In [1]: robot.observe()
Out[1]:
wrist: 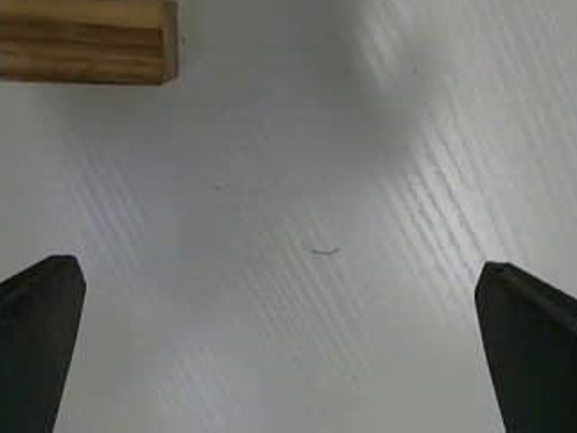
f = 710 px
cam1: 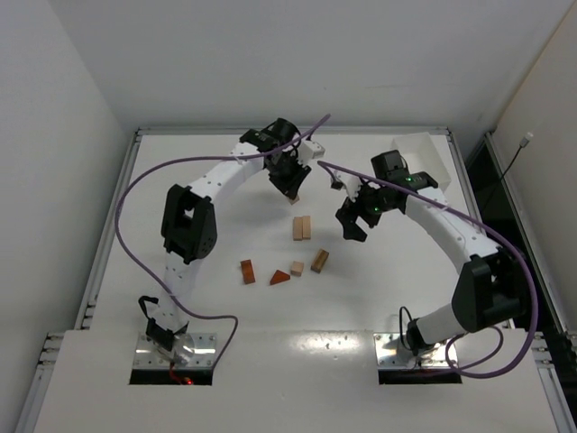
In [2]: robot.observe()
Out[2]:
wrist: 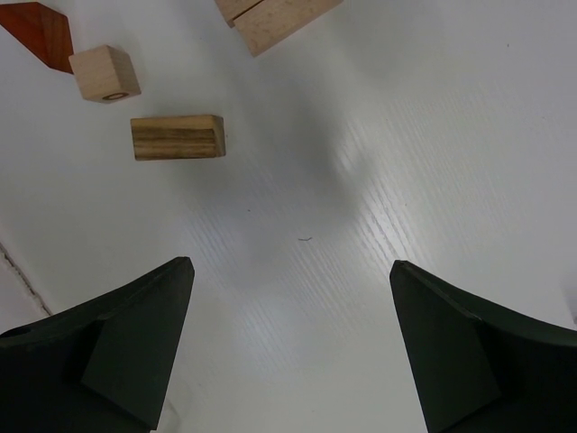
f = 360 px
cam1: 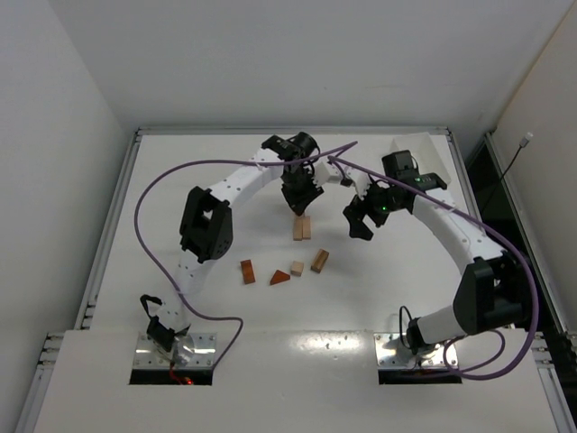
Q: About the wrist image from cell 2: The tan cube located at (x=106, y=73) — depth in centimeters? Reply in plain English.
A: Close to 24.1cm.
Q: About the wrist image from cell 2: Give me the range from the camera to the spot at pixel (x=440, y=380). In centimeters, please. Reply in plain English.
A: I'd estimate 10.1cm.
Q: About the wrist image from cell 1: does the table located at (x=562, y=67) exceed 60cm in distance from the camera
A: no
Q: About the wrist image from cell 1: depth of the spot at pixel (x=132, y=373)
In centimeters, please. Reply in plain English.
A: It's 30.9cm away.
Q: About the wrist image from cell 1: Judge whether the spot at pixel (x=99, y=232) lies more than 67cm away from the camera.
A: no
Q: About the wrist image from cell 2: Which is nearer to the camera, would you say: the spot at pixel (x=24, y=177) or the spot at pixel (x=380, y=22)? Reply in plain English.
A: It looks like the spot at pixel (x=380, y=22) is nearer.
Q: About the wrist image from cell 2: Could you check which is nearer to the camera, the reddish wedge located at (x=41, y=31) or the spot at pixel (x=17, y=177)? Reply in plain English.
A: The reddish wedge located at (x=41, y=31) is nearer.
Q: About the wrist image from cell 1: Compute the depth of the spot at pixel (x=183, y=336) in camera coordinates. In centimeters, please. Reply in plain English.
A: About 30.3cm.
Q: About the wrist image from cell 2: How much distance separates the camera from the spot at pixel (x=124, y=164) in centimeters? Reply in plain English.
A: 28.3cm.
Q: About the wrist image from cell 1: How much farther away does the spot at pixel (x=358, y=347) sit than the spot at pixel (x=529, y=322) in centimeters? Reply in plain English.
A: Close to 18.0cm.
